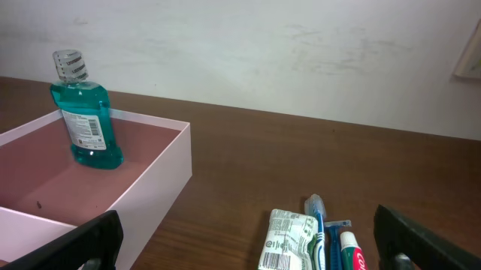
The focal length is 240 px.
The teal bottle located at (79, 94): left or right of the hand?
Going by the photo, left.
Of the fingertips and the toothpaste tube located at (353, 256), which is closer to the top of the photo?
The fingertips are closer to the top edge than the toothpaste tube located at (353, 256).
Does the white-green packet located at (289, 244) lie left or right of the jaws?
Going by the photo, right.
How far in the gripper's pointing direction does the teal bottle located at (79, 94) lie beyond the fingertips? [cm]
The teal bottle located at (79, 94): 23.0 cm.
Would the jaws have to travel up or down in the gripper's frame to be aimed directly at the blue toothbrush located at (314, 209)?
Go down.
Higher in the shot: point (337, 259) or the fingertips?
The fingertips are higher in the shot.
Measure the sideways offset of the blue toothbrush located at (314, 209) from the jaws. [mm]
From here, 97 mm right.
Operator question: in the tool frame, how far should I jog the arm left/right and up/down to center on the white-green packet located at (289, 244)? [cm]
Go 5.1 cm right and 13.3 cm down.
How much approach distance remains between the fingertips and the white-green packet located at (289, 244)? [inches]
Around 4.2 in forward.
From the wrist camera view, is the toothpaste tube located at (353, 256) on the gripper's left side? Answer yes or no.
No
